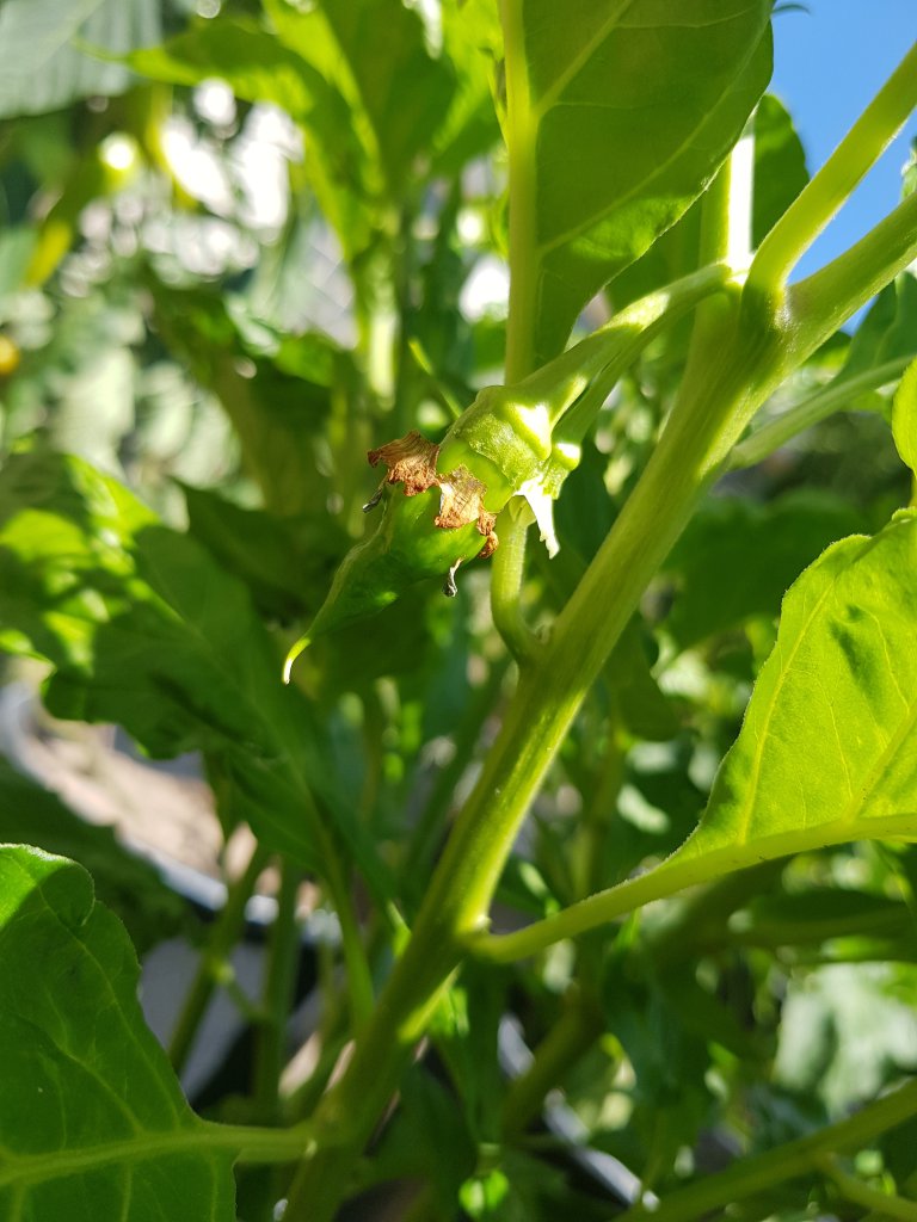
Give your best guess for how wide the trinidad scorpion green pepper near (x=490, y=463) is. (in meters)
0.013 m.
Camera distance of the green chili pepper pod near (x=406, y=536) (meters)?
0.124 m.
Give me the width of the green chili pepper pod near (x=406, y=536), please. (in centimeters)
1.0 cm.
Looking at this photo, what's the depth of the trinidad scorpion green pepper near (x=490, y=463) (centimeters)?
12.4 cm.
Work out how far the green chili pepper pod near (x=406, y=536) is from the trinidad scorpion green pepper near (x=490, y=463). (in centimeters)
0.9 cm.
